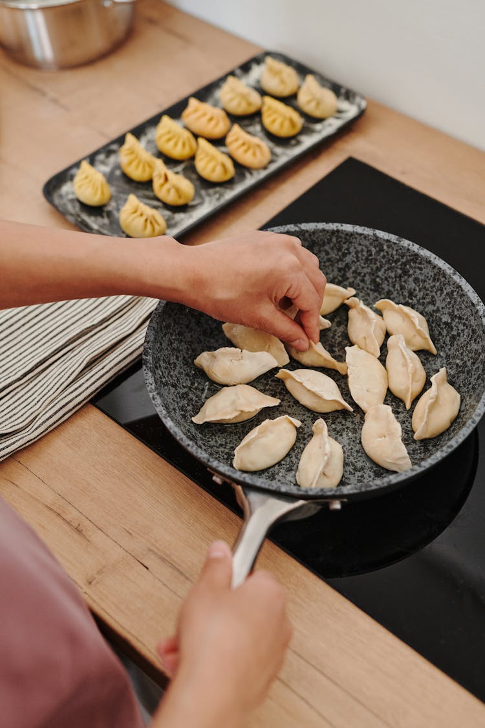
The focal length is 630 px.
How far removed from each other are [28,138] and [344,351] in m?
0.72

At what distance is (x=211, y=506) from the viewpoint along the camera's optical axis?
679 mm

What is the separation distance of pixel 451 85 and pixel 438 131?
8cm

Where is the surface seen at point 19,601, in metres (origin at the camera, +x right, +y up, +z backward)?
(-0.19, -0.20, -0.54)

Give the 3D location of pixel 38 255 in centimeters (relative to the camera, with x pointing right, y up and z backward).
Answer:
(-20, 11, -64)

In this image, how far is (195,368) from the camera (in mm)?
776

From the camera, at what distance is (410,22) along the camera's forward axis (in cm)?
102

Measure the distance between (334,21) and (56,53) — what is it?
0.52m

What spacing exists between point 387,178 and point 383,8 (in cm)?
29

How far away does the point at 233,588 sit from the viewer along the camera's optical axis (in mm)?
476

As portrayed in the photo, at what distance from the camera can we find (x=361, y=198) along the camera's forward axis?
993mm

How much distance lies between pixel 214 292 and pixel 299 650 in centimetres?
36

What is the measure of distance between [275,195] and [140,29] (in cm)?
58

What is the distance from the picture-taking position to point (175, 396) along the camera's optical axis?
0.72 m

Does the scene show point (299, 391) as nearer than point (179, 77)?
Yes

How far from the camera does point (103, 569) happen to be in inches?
25.0

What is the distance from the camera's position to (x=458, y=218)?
95cm

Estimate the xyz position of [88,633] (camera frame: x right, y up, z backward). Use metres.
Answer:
(-0.14, -0.24, -0.57)

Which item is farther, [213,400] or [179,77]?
[179,77]

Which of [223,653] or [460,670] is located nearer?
[223,653]

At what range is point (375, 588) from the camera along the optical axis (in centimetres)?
61

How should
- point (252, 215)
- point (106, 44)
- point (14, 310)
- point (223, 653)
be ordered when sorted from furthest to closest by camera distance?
point (106, 44), point (252, 215), point (14, 310), point (223, 653)

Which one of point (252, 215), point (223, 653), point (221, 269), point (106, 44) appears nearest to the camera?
point (223, 653)
